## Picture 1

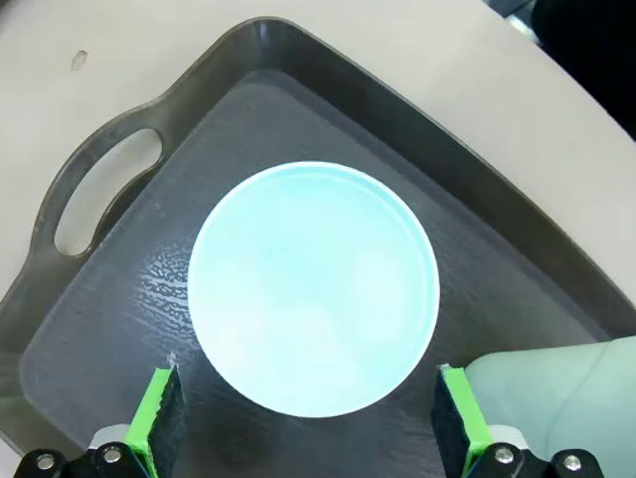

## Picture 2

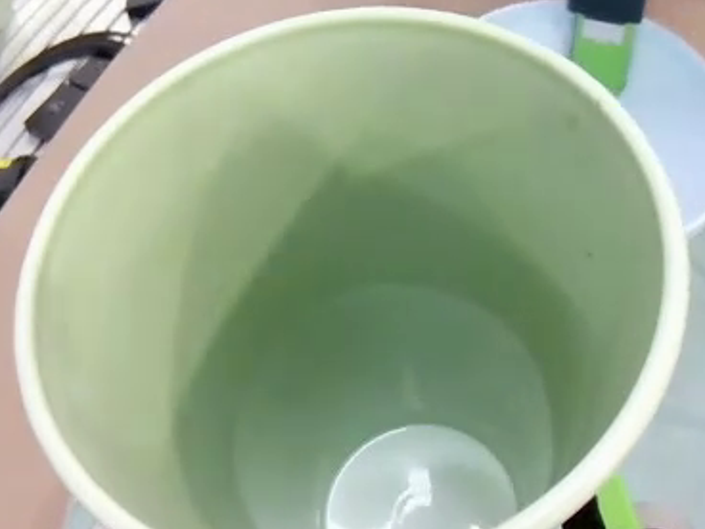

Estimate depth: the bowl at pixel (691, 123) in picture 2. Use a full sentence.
From where the picture was taken, the bowl at pixel (691, 123) in picture 2 is about 23.5 cm away.
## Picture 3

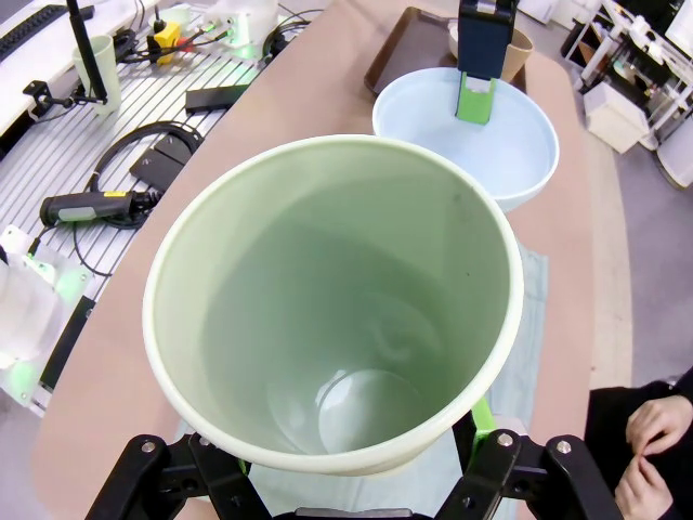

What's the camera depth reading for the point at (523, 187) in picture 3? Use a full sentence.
The scene depth at the point at (523, 187) in picture 3 is 21.4 cm.
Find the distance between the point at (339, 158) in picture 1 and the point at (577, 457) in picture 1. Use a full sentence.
From the point at (339, 158) in picture 1 to the point at (577, 457) in picture 1 it is 21.3 cm.
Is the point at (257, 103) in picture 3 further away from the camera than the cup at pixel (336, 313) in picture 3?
Yes.
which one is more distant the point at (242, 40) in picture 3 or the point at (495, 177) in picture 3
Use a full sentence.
Of the point at (242, 40) in picture 3 and the point at (495, 177) in picture 3, the one farther from the camera is the point at (242, 40) in picture 3.
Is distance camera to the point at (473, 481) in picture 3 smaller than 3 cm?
No.
